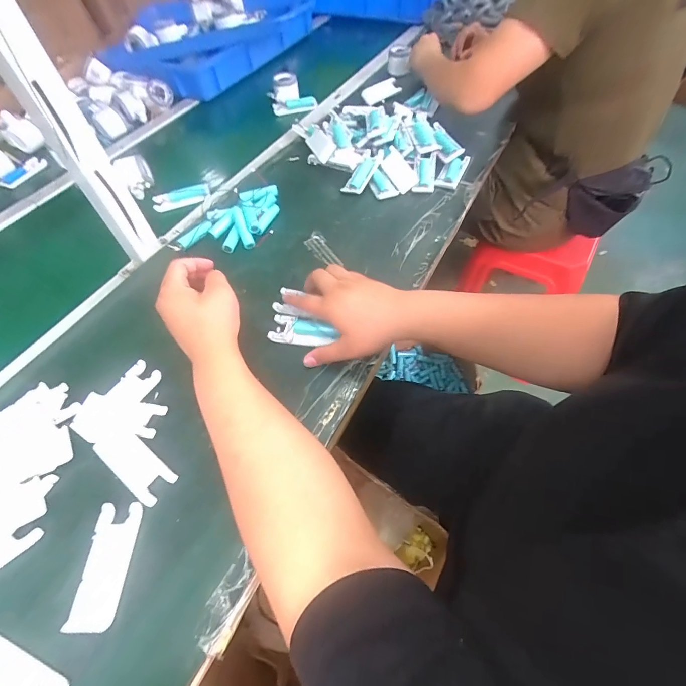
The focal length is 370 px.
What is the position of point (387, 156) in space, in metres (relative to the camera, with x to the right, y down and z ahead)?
(0.083, -0.347, 0.681)

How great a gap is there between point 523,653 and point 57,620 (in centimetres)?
39.5

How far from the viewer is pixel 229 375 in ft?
1.267

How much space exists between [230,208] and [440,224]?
13.80 inches

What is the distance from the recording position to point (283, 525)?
0.305m

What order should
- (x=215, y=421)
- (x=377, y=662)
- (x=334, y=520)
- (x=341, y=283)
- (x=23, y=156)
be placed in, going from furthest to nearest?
(x=23, y=156)
(x=341, y=283)
(x=215, y=421)
(x=334, y=520)
(x=377, y=662)

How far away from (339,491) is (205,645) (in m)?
0.173

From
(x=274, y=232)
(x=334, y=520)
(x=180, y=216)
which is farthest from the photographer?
(x=180, y=216)

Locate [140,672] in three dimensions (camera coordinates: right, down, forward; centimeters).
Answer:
(-17.2, 28.1, 31.2)

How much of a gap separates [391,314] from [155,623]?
38.1 centimetres

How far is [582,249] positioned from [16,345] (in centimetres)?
156.1

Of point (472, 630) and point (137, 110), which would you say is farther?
point (137, 110)

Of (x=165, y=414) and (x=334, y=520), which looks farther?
(x=165, y=414)

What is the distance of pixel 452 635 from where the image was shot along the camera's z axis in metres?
0.231

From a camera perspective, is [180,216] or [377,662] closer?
[377,662]

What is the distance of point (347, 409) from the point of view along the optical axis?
1.441ft

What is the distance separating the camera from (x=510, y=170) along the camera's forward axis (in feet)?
2.617

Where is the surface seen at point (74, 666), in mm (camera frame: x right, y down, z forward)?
(-232, 279, 315)

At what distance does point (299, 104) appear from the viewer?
87.6 centimetres

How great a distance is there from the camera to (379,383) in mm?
639

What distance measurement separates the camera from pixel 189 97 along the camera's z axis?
93.8 centimetres

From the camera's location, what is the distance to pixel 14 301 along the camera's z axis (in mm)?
1030

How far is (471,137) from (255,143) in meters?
0.618
